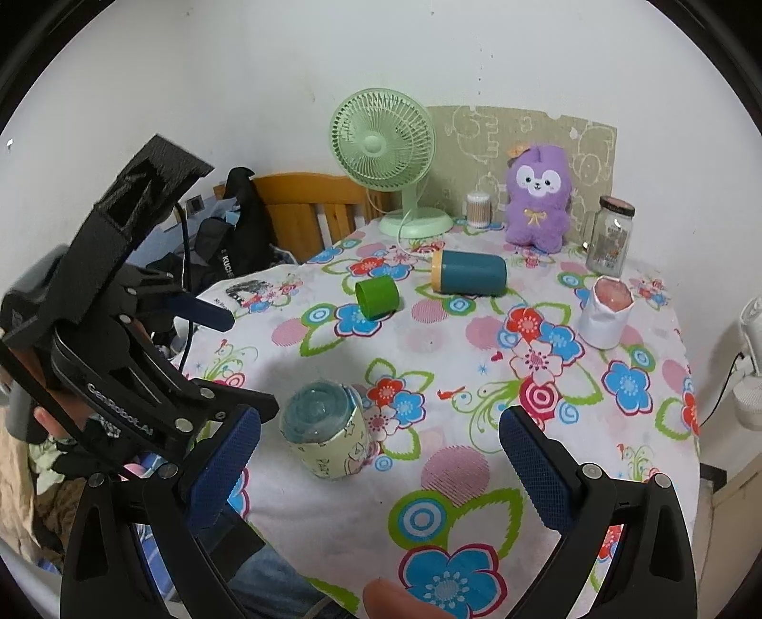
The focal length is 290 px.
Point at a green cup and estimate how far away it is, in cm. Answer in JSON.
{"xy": [376, 295], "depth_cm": 38.3}
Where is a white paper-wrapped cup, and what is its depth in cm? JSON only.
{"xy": [601, 325], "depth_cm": 28.2}
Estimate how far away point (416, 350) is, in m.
0.352
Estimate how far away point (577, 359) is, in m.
0.297
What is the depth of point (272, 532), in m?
0.196
